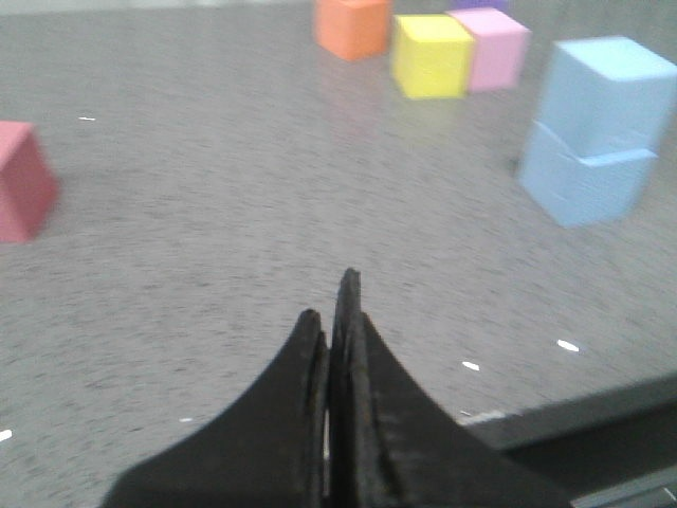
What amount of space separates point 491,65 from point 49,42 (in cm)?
50.2

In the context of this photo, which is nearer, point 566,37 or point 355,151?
point 355,151

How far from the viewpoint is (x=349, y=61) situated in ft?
1.99

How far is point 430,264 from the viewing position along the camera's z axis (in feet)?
1.21

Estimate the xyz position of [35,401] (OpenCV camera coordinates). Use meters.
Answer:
(-0.161, 0.091, 0.277)

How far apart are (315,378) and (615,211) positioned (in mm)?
385

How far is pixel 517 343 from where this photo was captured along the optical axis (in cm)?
32.0

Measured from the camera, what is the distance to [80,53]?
590 mm

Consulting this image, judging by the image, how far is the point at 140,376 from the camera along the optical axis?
0.29 metres

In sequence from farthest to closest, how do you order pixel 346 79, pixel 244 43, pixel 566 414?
1. pixel 244 43
2. pixel 346 79
3. pixel 566 414

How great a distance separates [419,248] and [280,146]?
6.64 inches

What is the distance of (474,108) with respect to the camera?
1.767 feet

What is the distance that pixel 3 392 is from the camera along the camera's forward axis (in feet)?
0.92

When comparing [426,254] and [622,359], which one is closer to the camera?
[622,359]

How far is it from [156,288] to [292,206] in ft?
0.40

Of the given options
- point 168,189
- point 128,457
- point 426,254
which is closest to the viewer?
point 128,457

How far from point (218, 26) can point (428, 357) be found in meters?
0.53

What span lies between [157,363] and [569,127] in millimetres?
315

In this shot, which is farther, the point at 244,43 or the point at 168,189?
the point at 244,43

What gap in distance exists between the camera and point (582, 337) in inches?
12.84

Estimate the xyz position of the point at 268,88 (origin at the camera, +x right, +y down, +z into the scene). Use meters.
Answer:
(-0.076, -0.151, 0.551)

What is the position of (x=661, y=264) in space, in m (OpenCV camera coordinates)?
(0.233, 0.024, 0.378)

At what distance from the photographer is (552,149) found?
0.39 metres
